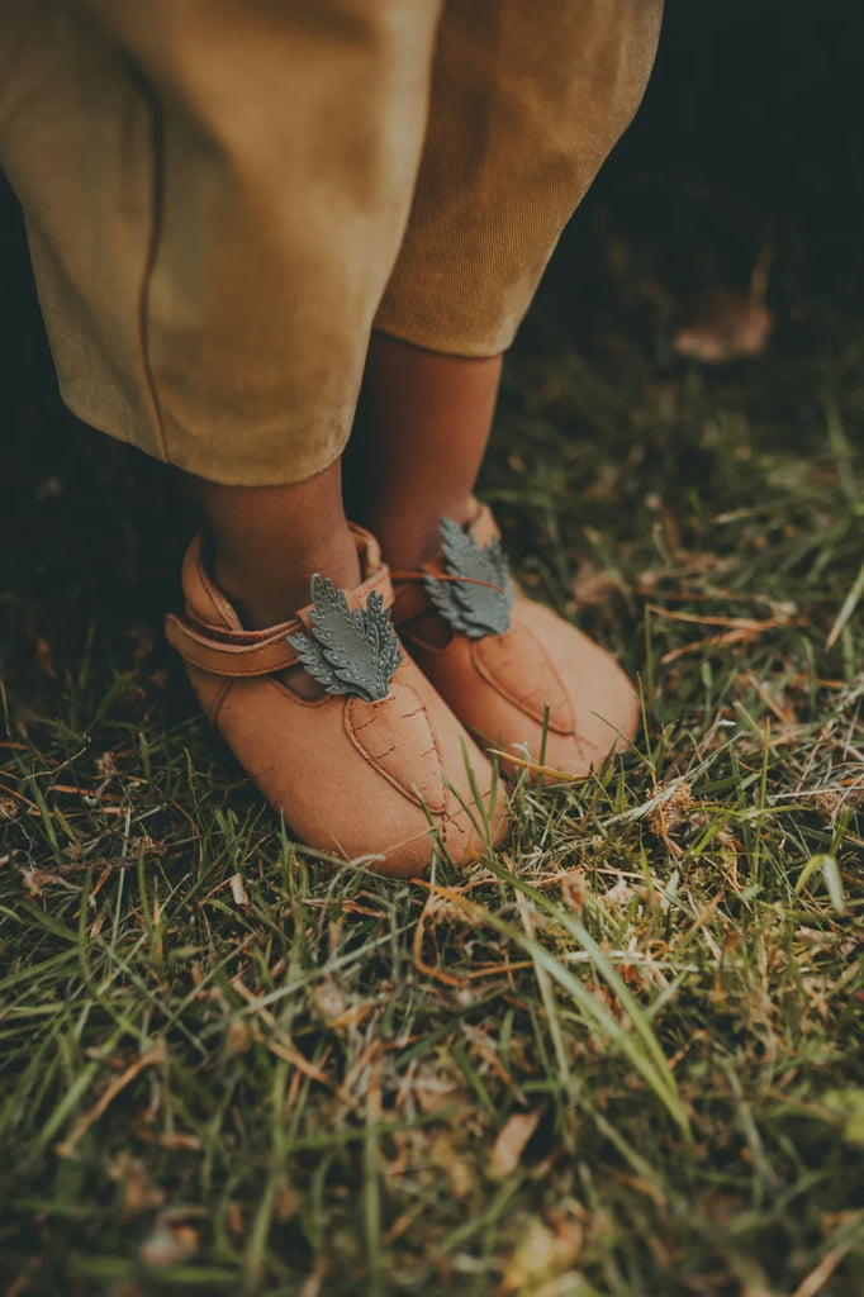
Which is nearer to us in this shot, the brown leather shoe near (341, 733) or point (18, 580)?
The brown leather shoe near (341, 733) is nearer.

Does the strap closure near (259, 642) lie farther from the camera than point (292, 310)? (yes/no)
Yes.

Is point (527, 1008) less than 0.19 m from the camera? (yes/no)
No.

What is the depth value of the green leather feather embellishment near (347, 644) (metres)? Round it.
It's 0.35 m away.

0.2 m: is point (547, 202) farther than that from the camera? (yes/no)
Yes.

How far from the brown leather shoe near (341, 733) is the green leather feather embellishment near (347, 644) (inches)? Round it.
About 1 in apart.

